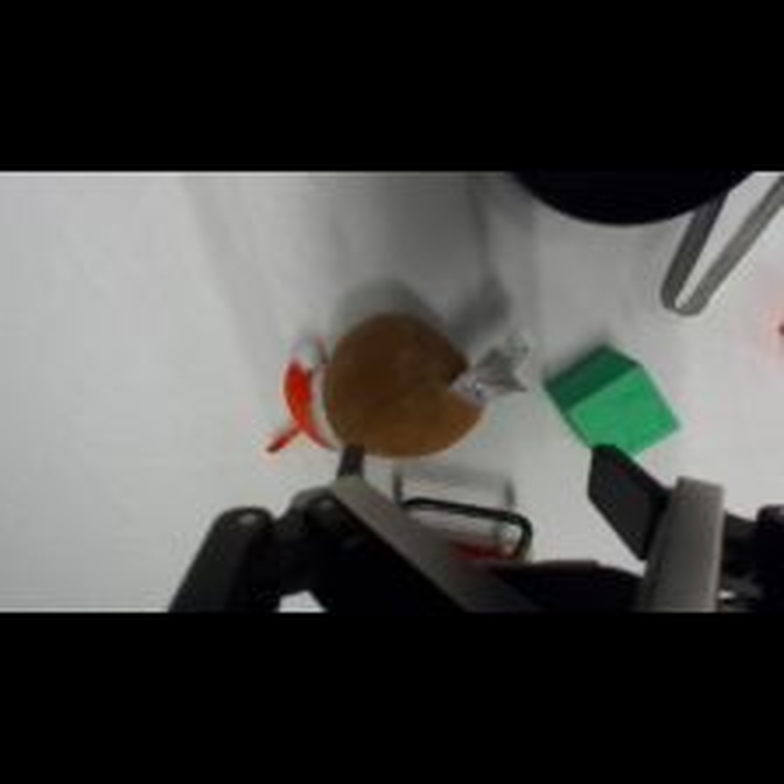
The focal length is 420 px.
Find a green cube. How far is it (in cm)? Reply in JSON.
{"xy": [610, 397], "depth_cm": 28.0}
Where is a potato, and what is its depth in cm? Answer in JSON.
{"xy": [400, 383], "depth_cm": 25.5}
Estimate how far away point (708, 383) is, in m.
0.328
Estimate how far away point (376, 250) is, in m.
0.300
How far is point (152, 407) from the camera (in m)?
0.343
